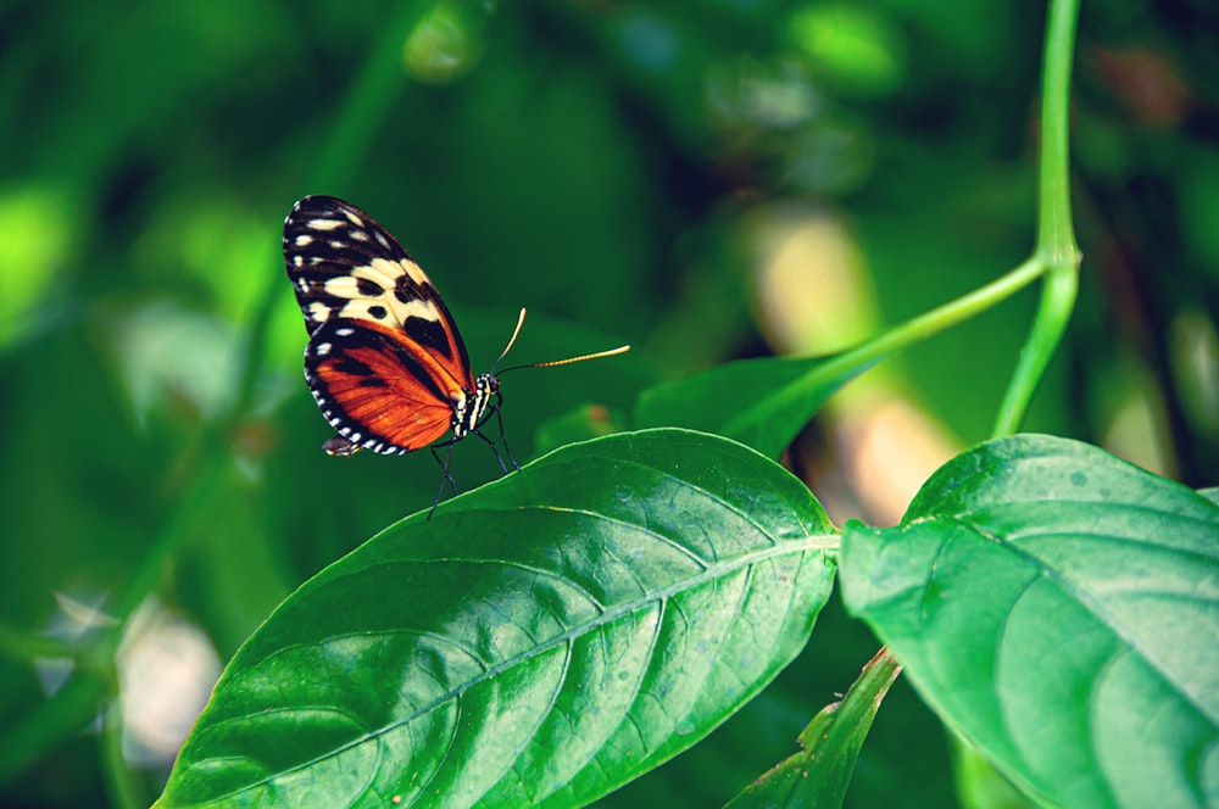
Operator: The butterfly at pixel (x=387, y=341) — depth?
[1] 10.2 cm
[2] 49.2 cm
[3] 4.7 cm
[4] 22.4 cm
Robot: [4] 22.4 cm
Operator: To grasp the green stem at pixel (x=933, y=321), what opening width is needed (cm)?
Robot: 0.3 cm
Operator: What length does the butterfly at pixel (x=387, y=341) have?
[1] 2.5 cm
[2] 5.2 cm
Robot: [2] 5.2 cm
